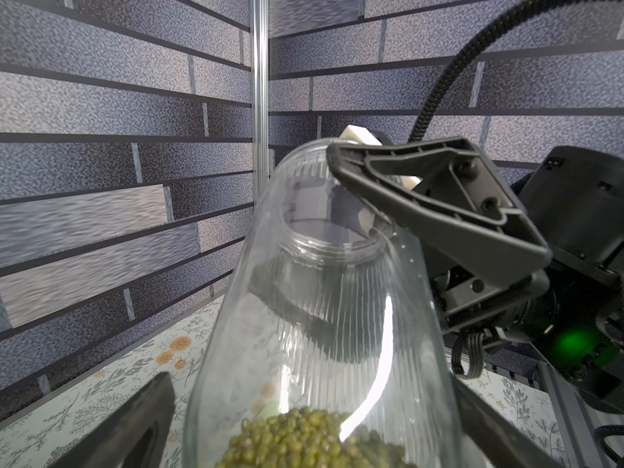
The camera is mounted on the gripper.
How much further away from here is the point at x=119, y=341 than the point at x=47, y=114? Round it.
~15 cm
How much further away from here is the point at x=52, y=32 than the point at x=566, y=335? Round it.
~20 cm
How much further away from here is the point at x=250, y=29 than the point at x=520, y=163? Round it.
~17 cm
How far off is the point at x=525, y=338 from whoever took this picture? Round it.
~15 cm
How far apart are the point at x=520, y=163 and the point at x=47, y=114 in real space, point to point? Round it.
~79 cm
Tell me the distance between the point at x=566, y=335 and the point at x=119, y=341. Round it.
~68 cm
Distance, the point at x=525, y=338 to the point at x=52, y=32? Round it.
~64 cm
